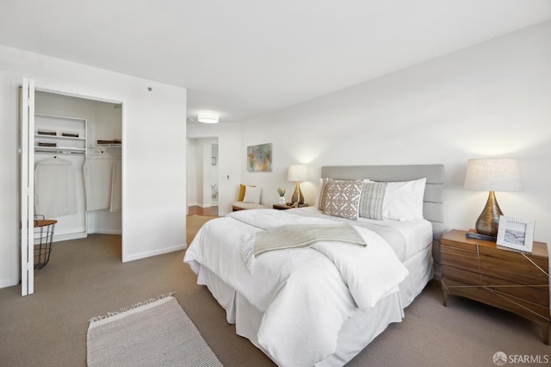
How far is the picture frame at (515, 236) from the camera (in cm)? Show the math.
Opposite edges: (497, 231), (533, 237)
Actual size: about 28.7 cm
Size in pixels = sqrt((533 - 497)^2 + (237 - 231)^2) = 36 px
Focal length: about 240 px
Depth = focal length * actual size / size in pixels = 240 * 28.7 / 36 = 191.3 cm
